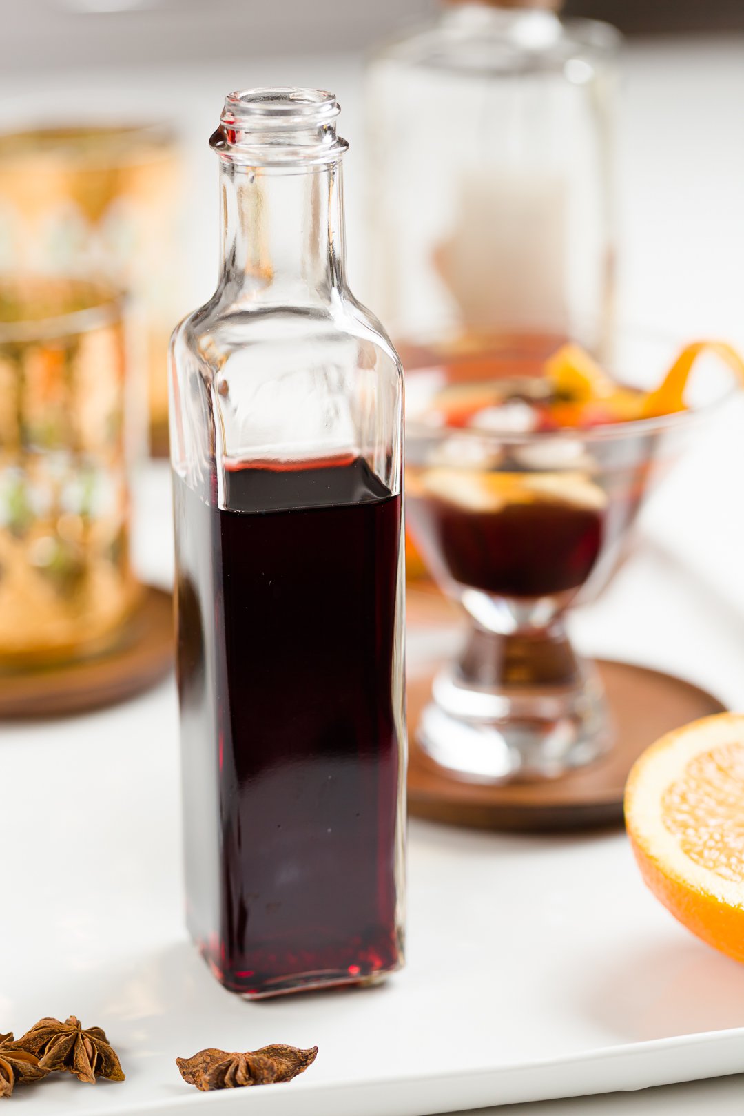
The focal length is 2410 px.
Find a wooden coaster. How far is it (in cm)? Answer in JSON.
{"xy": [576, 789], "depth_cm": 64.4}
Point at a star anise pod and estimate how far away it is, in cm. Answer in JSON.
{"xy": [244, 1067], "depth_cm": 53.1}
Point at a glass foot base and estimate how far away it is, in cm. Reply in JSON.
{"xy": [515, 728], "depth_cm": 67.0}
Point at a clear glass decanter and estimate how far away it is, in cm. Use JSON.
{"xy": [291, 577], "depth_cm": 54.4}
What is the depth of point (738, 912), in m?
0.55
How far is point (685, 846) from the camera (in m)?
0.57
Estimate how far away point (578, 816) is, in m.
0.64
